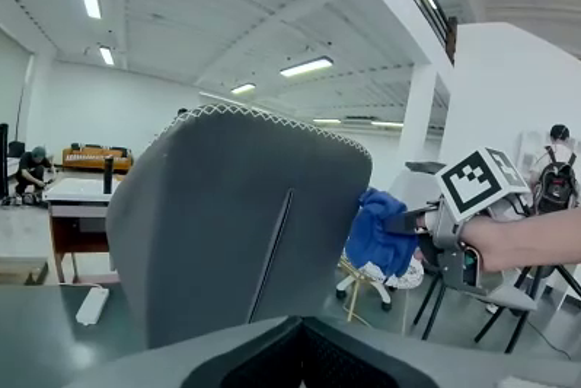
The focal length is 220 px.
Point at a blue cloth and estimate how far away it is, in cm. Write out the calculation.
Location: (379, 248)
Opposite edges: (352, 224), (417, 243)
Size in the image = sqrt((417 - 352)^2 + (243 - 224)^2) = 68 px
True size: about 11.0 cm
Distance from the camera = focal length * true size / size in the image = 220 * 11.0 / 68 = 35.6 cm
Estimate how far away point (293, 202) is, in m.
0.29
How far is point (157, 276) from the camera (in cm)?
24.1
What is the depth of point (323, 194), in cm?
30.7
